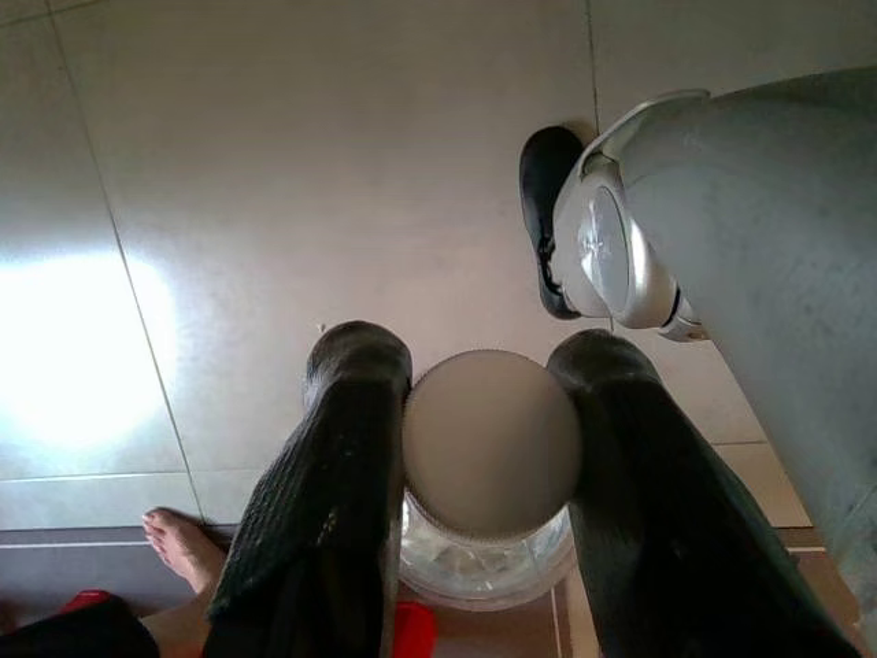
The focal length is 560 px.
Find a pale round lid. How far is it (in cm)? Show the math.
Pixel: (491, 448)
Edges: (491, 351), (491, 539)
Apparent size = 539 - 351 = 188 px
Physical size ~ 2.6 cm
Depth = focal length * physical size / apparent size = 560 * 2.6 / 188 = 7.7 cm
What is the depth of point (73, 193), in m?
0.693
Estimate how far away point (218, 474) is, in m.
0.776
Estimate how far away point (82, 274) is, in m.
0.723
